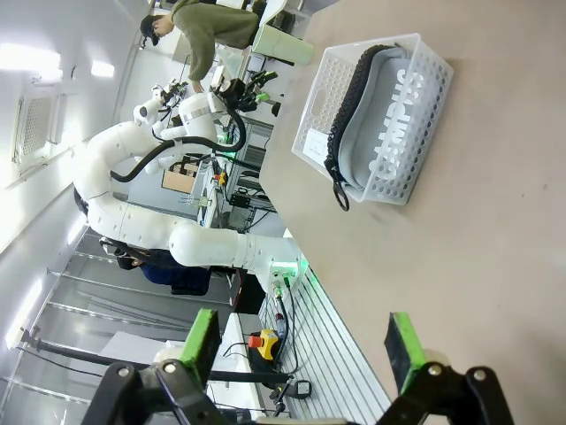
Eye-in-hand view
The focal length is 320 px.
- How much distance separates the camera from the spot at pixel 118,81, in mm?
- around 4540 millimeters
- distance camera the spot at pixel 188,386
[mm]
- around 84 millimeters
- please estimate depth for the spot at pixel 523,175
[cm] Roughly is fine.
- around 24 centimeters
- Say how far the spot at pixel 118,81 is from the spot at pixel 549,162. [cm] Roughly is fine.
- around 568 centimeters
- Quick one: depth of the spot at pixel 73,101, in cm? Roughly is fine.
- around 341 centimeters
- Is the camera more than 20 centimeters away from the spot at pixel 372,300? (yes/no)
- yes
